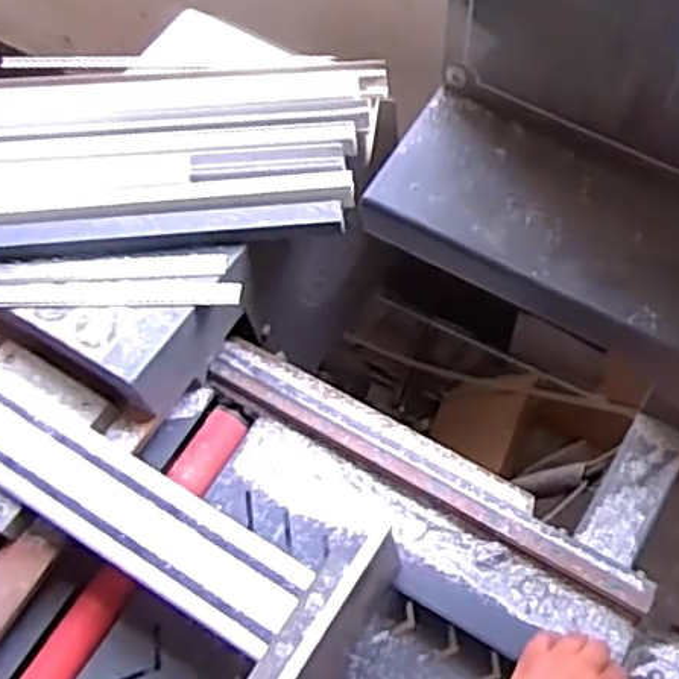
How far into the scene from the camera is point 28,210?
0.86m

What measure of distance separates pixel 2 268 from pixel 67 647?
0.34 meters

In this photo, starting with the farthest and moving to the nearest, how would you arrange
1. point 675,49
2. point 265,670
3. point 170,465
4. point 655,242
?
point 170,465 > point 265,670 > point 655,242 > point 675,49

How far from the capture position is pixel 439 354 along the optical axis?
161.4 centimetres

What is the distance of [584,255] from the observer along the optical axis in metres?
0.35

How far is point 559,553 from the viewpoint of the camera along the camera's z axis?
76.2 centimetres

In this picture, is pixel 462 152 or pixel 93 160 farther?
pixel 93 160

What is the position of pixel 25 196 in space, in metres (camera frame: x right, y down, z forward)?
(-0.285, -0.129, 0.866)

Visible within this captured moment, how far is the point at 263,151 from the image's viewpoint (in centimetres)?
84.5

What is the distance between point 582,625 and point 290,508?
28.6 cm

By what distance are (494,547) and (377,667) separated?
14.6cm

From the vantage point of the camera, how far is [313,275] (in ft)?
3.19

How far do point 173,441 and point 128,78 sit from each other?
14.62 inches

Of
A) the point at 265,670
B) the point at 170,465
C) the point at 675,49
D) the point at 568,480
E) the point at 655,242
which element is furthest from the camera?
the point at 568,480

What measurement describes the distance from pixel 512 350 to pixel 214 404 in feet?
2.47

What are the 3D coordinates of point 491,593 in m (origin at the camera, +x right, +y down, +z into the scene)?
(0.136, 0.227, 0.762)

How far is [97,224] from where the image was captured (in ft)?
2.73

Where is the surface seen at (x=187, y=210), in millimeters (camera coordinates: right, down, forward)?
(-135, -116, 836)

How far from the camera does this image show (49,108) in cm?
92.4

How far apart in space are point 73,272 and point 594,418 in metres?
0.93

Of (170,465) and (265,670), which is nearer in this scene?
(265,670)

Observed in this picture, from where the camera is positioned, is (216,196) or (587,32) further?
(216,196)

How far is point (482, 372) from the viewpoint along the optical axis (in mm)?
1579
